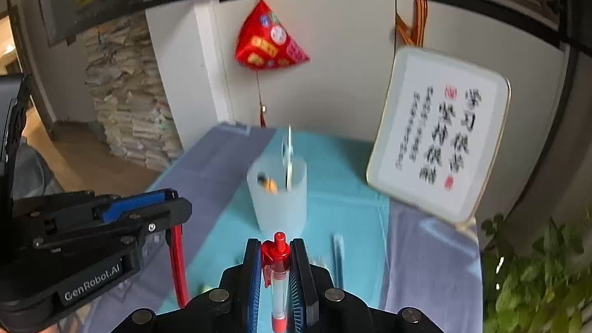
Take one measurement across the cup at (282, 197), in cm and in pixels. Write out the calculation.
Actual size ≈ 6.7 cm
Edges: (251, 197), (306, 197)
Size in pixels = 306 − 251 = 55 px
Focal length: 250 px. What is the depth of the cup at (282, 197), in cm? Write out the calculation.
Distance from the camera = focal length × actual size ÷ size in pixels = 250 × 6.7 ÷ 55 = 30.5 cm
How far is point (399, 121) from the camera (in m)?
0.346
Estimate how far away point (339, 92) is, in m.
0.658
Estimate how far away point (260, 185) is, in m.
0.287
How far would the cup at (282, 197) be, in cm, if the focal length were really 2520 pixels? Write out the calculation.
Distance from the camera = focal length × actual size ÷ size in pixels = 2520 × 6.7 ÷ 55 = 307.0 cm
